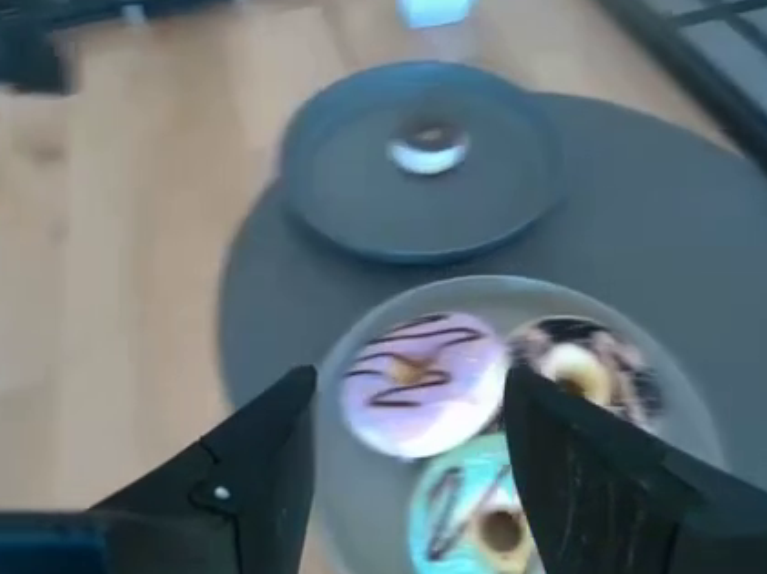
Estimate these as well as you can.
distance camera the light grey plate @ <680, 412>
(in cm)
Approximately 28.8 centimetres.
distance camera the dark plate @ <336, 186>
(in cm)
Approximately 41.9 centimetres.
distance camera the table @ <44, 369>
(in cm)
Approximately 36.0 centimetres.
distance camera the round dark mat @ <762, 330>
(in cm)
Approximately 33.0 centimetres.
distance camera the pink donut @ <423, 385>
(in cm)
Approximately 26.9 centimetres.
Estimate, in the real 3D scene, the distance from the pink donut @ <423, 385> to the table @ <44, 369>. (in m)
Approximately 0.237 metres.
